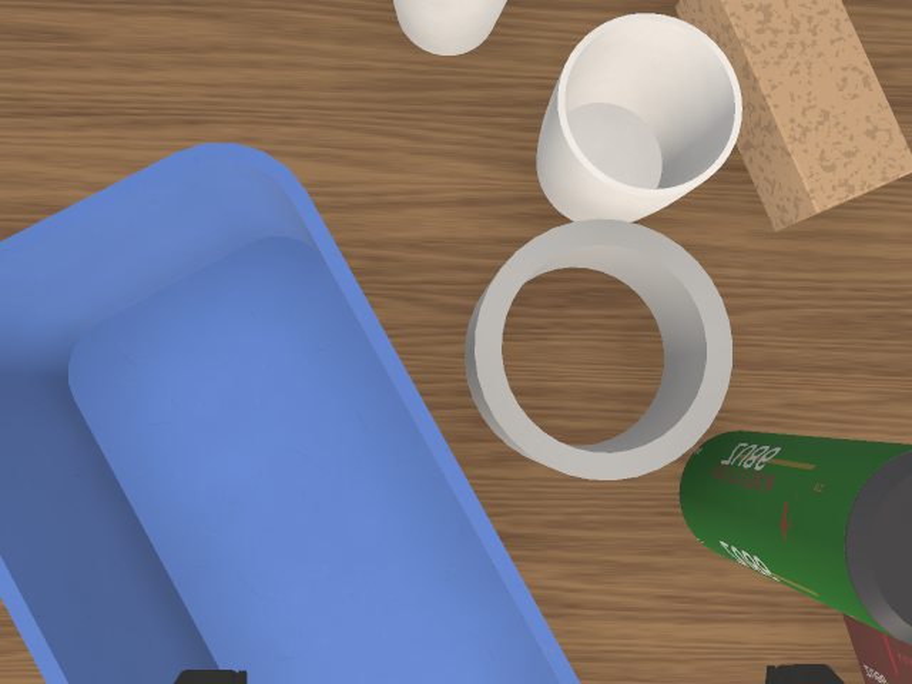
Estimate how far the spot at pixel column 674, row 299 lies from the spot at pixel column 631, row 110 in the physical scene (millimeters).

91mm

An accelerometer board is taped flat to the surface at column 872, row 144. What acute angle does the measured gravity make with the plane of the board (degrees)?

90 degrees

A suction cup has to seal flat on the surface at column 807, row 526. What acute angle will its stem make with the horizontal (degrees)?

0 degrees

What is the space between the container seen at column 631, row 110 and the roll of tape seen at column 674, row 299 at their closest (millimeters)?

4mm

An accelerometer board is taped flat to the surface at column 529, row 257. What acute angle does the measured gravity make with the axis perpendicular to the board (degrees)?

0 degrees

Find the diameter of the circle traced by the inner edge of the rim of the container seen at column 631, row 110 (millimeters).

60mm

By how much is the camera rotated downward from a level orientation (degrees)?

84 degrees

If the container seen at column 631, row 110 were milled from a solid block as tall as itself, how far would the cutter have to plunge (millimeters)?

67mm

